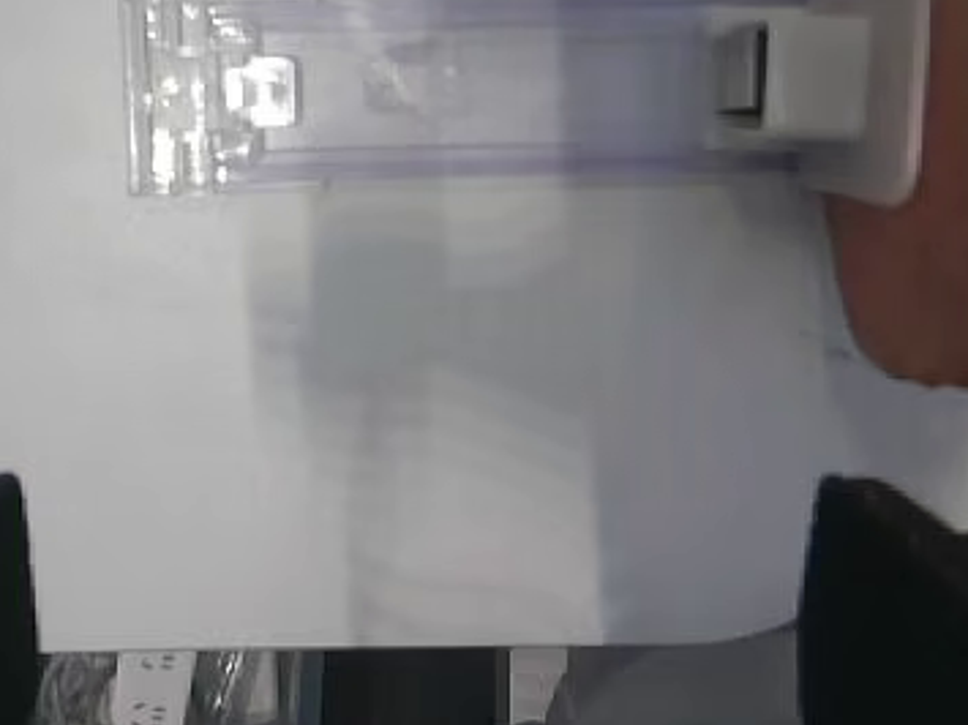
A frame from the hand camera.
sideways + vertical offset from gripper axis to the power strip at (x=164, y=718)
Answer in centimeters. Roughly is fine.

Move the gripper 5 centimeters left and 12 centimeters down.

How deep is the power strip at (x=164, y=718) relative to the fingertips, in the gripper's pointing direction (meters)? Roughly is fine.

0.12 meters.

